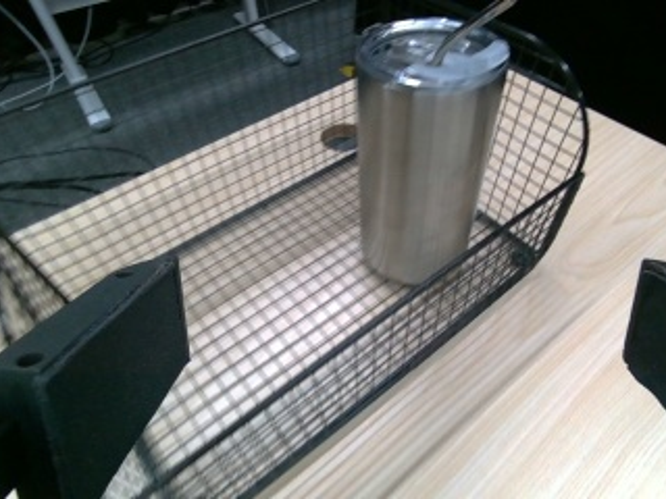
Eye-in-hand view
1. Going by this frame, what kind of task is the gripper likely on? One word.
Pick-and-place
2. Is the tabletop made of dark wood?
No, the tabletop is a light, pale wood.
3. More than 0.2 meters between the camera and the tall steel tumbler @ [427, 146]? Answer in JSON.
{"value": true}
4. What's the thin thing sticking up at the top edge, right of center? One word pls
Straw
